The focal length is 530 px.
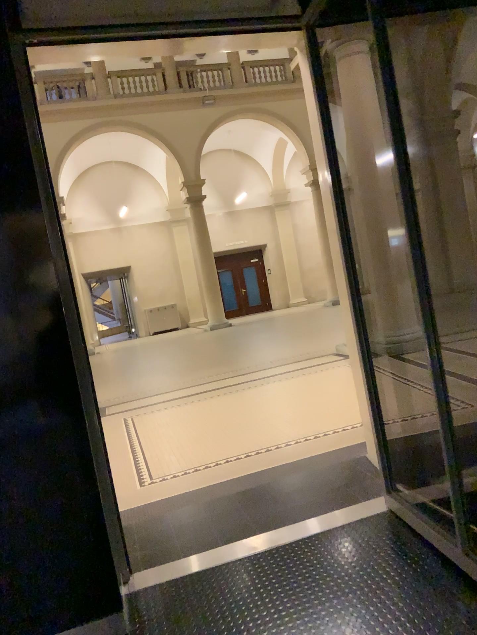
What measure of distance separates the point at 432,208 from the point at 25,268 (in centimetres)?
157

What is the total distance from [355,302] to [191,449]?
219 cm

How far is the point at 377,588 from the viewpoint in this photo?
211cm

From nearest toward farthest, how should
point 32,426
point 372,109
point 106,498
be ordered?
point 32,426
point 106,498
point 372,109

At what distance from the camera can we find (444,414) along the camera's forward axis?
2.04 meters

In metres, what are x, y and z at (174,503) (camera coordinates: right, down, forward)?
(-0.38, 1.17, 3.20)

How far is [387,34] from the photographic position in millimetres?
1957

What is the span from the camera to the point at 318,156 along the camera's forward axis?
269cm

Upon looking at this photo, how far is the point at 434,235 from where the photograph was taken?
2.06 metres

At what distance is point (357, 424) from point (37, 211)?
2988 mm

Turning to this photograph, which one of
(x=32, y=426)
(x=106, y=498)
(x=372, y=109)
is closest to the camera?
(x=32, y=426)

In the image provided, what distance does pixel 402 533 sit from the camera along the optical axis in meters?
2.47

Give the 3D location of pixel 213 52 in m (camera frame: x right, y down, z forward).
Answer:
(-0.13, -1.43, 2.92)

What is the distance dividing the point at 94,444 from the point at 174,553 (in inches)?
29.8

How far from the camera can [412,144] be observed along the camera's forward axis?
198 centimetres

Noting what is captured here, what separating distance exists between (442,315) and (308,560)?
125 centimetres

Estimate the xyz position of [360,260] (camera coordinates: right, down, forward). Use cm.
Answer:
(64, -26, 274)

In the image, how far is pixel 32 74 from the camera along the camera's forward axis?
2.75 meters

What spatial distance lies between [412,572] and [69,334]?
1.69 m

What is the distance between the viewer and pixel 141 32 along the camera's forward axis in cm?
244

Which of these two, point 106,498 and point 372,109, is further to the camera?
point 372,109

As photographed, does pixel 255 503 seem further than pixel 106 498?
Yes

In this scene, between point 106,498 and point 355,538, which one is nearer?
point 106,498
